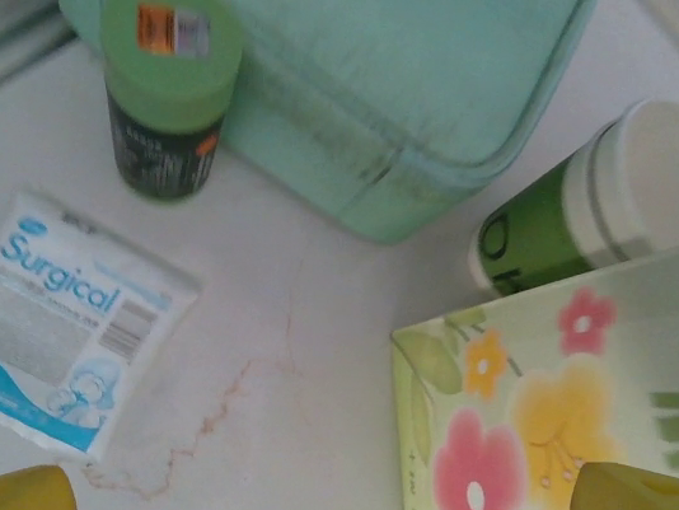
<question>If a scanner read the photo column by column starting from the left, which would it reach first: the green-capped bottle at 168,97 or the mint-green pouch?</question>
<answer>the green-capped bottle</answer>
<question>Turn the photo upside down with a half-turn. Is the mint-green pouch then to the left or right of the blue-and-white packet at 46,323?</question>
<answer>left</answer>
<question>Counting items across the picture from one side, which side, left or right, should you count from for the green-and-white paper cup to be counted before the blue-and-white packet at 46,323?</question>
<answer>right</answer>
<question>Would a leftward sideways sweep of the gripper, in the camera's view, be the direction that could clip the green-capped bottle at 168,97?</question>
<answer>yes</answer>
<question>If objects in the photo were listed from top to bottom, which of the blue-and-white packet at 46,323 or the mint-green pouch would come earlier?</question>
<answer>the mint-green pouch</answer>
